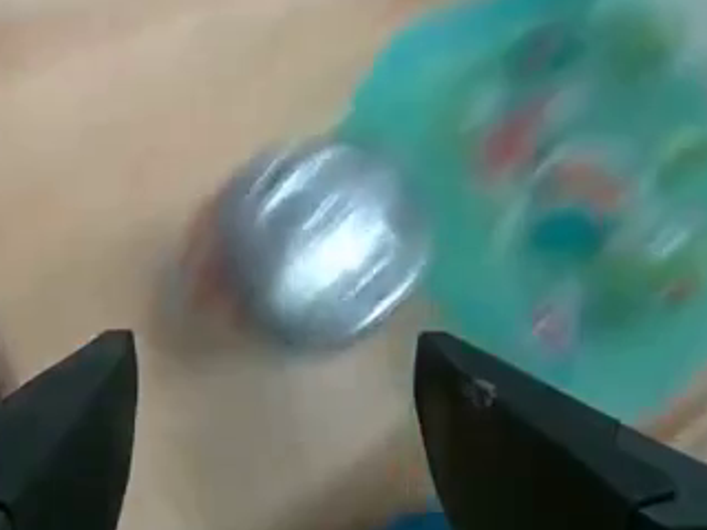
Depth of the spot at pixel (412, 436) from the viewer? 349 millimeters
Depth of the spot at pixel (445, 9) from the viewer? 404 millimeters
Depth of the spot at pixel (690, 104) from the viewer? 469 millimeters
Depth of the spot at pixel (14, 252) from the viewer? 280 millimeters
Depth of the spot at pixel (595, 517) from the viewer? 70 millimeters
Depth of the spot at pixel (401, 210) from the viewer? 226 millimeters
